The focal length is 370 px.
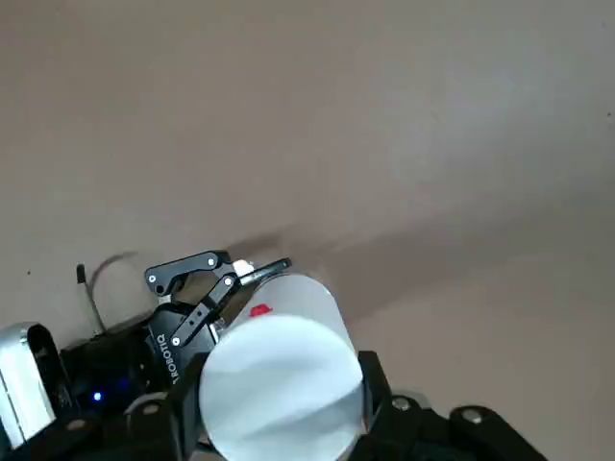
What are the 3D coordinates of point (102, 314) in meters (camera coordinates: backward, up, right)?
(-0.353, -0.079, -0.197)

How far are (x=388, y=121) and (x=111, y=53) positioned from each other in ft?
0.871

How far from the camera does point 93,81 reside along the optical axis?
1.136 ft

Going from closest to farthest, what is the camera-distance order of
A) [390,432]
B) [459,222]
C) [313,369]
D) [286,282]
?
[390,432]
[313,369]
[286,282]
[459,222]

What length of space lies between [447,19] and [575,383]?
0.354m

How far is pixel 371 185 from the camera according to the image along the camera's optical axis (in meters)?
0.341

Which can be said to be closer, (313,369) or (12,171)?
(313,369)

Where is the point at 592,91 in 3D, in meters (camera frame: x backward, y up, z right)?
(-0.332, 0.126, 0.255)

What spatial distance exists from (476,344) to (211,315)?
0.241 m

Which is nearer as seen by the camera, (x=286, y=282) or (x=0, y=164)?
(x=286, y=282)

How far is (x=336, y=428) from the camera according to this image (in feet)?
0.410

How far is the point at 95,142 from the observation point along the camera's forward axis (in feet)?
1.141

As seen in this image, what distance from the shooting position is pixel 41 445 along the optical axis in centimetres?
8.9

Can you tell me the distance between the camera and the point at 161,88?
0.345 metres

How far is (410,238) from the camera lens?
1.120ft

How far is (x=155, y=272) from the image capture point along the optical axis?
0.277m

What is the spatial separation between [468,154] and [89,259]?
36.7 cm
